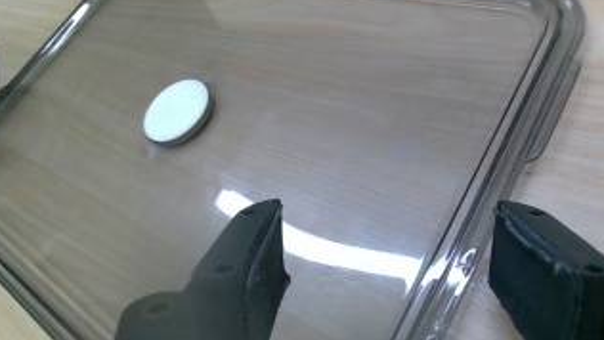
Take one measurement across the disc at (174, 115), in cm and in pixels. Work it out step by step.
Physical span ~ 3.8 cm
Edges: (148, 138), (209, 87)
Span in the image = sqrt((209 - 148)**2 + (138 - 87)**2) = 80 px
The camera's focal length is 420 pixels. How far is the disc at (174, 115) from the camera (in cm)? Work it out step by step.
Depth = focal length * physical span / span in the image = 420 * 3.8 / 80 = 19.9 cm
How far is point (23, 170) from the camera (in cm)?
22.8
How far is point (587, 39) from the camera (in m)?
0.14
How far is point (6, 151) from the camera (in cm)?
24.3
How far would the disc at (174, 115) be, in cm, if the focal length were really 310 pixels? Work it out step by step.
Depth = focal length * physical span / span in the image = 310 * 3.8 / 80 = 14.7 cm
